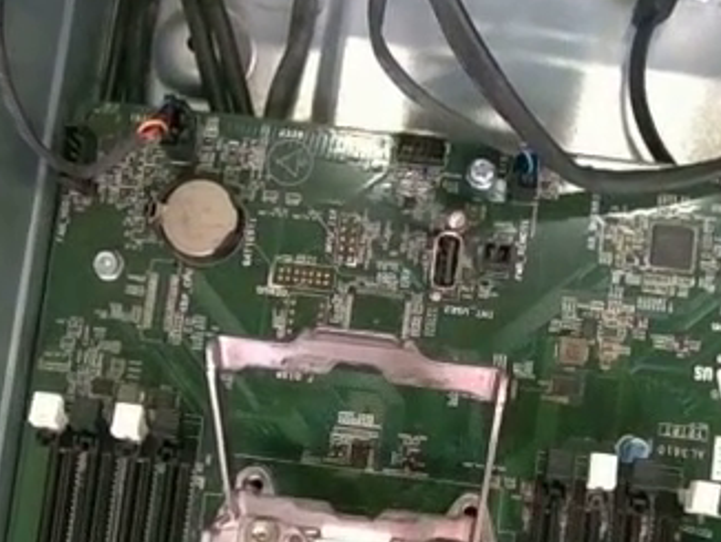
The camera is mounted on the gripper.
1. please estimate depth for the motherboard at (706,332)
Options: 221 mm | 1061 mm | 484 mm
221 mm
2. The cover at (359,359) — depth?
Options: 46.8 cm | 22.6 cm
22.6 cm
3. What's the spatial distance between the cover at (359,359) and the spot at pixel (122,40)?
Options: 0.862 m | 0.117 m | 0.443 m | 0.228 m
0.117 m
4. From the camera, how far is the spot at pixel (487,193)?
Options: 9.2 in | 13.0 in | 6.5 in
9.2 in
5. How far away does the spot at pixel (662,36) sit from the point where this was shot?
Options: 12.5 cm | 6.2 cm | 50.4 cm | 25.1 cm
25.1 cm
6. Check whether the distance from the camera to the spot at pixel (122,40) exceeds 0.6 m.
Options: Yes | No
No
